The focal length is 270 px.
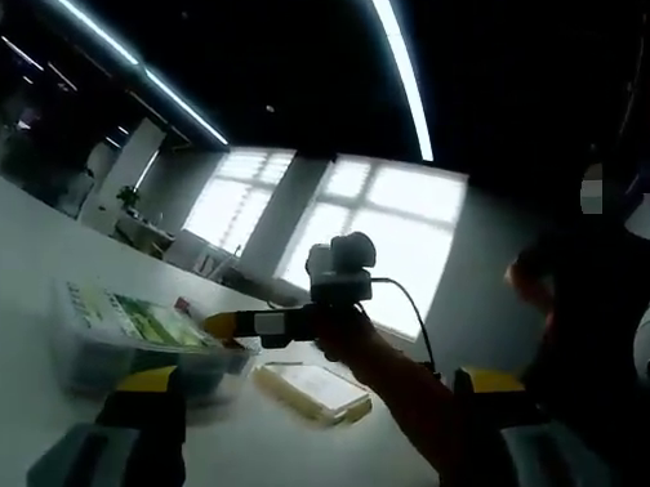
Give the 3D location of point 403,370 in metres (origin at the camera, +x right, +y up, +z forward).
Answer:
(0.079, -0.129, 0.250)

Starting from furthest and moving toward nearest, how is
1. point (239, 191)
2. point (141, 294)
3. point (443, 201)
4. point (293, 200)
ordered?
point (239, 191) > point (293, 200) > point (443, 201) > point (141, 294)

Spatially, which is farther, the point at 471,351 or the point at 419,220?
the point at 419,220

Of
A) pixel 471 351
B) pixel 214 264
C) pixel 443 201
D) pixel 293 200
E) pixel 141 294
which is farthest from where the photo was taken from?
pixel 293 200

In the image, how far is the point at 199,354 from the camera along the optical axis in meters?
0.239

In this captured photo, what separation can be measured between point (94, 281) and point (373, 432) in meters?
0.544

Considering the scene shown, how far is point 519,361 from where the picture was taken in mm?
1742

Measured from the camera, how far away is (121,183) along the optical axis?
4.532 m

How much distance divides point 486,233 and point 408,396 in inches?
101.48

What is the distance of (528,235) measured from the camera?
2106 mm

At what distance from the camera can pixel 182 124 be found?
4.724 metres

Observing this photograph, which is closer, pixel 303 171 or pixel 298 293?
pixel 298 293

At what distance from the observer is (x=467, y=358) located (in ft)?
6.514

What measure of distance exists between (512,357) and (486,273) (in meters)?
0.814

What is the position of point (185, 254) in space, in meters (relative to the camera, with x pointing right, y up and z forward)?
(-1.728, -0.134, 3.078)

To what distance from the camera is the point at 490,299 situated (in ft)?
6.843

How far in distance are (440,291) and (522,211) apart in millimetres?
1200

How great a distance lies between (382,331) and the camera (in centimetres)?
245.9

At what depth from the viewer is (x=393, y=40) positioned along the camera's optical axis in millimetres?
1386

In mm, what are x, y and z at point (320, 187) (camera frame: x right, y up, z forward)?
(-60, 730, 3528)

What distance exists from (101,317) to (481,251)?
269.9 cm

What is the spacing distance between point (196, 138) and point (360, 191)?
13.213ft

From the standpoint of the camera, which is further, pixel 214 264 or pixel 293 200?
pixel 293 200
